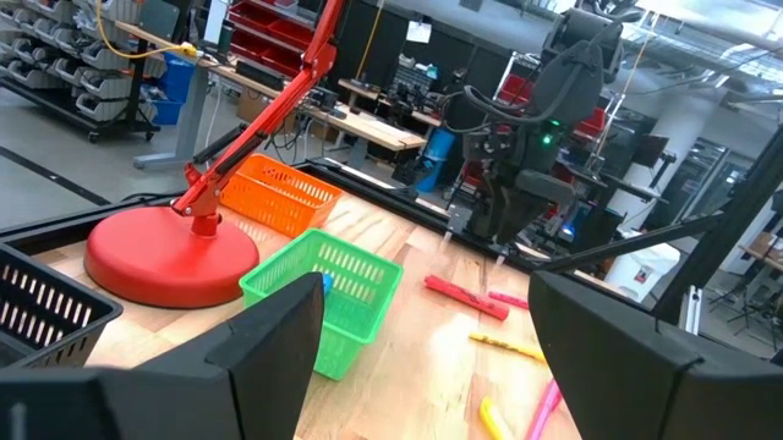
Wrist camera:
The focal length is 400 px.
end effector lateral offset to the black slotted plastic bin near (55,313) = left 0.23 m
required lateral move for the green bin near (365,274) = left
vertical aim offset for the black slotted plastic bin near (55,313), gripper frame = down 0.08 m
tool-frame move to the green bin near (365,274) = left 0.04 m, down 0.15 m, forward 0.30 m
